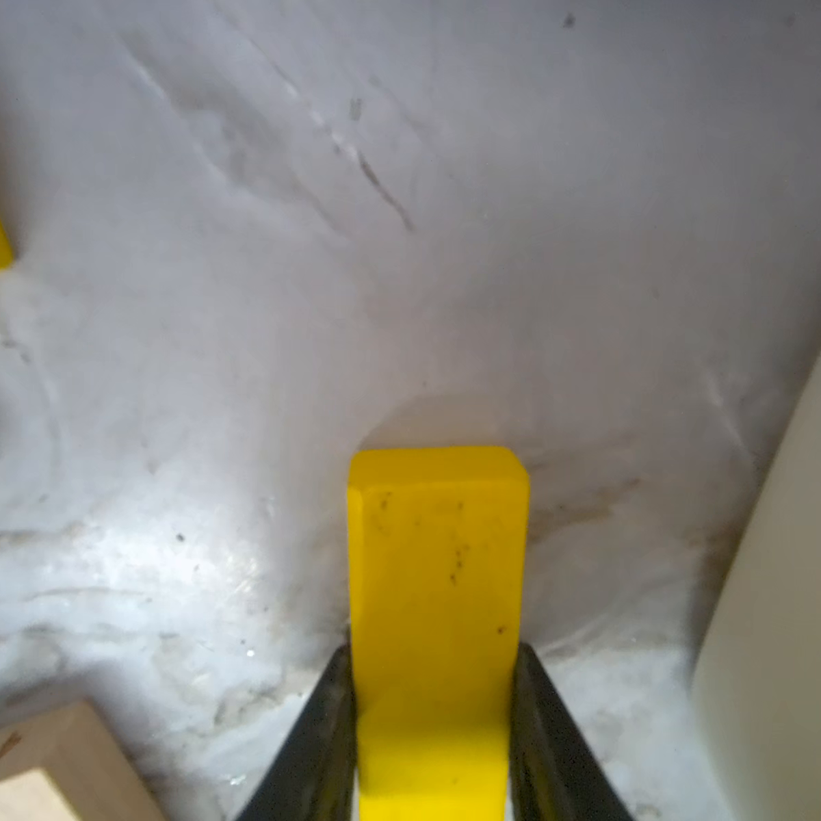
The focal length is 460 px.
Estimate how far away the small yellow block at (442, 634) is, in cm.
8.0
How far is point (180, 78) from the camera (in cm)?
6.7
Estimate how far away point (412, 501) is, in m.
0.073
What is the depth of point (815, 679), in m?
0.069
